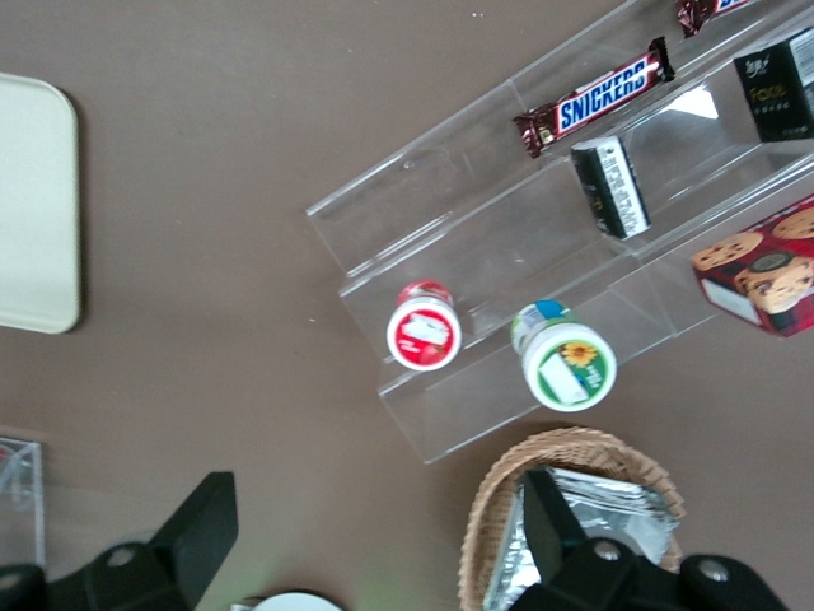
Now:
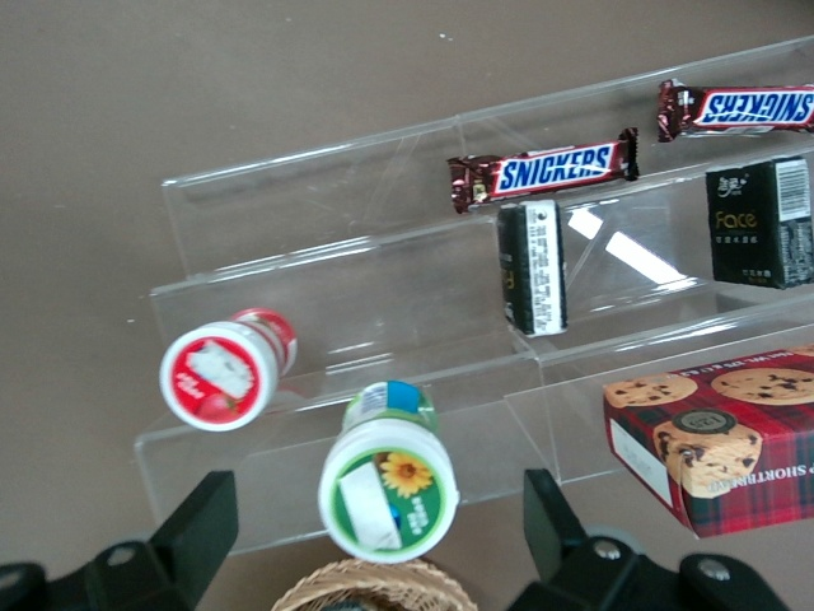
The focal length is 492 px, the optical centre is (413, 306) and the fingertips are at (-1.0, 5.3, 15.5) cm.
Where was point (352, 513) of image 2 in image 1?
[553, 386]
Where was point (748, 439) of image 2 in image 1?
[803, 265]
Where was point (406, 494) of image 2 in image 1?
[582, 366]
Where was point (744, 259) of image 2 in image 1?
[782, 122]
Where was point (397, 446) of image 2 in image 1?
[568, 339]
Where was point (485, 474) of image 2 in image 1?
[620, 344]
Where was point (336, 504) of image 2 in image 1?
[542, 385]
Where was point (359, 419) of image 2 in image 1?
[532, 332]
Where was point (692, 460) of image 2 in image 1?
[765, 290]
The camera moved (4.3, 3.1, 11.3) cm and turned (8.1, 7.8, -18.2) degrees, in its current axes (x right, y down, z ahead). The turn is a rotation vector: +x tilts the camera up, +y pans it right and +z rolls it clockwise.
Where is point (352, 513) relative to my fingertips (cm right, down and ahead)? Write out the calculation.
Same point in image 1: (553, 386)
Lens distortion: small
With the camera's turn undone = (553, 386) rotated by (-8.1, -7.8, 18.2) degrees = (445, 486)
Disparity in x = 445 - 352 = 93 px
Pixels from centre = 445 - 413 = 32 px
Depth = (focal length * move right - pixels from centre * move ahead) / disparity = (492 * 4.3 - 32 * 11.3) / 93 = (2115.6 - 361.6) / 93 = 1754 / 93 = 18.9 cm
Right of the camera = (x - centre x) * depth / focal length = (352 - 413) * 18.9 / 492 = -2.3 cm
Down from the camera = (y - centre y) * depth / focal length = (513 - 306) * 18.9 / 492 = 8.0 cm
Offset = (right, down, depth) - fingertips = (-2.3, 8.0, 18.9) - (-1.0, 5.3, 15.5) = (-1.3, 2.7, 3.4) cm
Between the fingers? no
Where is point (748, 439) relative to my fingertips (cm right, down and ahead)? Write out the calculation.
Same point in image 1: (803, 265)
Lens distortion: small
With the camera's turn undone = (803, 265) rotated by (-8.1, -7.8, 18.2) degrees = (693, 439)
Disparity in x = 693 - 748 = -55 px
Pixels from centre = 693 - 413 = 280 px
Depth = (focal length * move right - pixels from centre * move ahead) / disparity = (492 * 4.3 - 280 * 11.3) / (-55) = (2115.6 - 3164) / (-55) = -1048.4 / (-55) = 19.1 cm
Right of the camera: about 13.2 cm
Down from the camera: about 5.3 cm
Offset = (right, down, depth) - fingertips = (13.2, 5.3, 19.1) - (-1.0, 5.3, 15.5) = (14.2, 0.0, 3.6) cm
Between the fingers? no
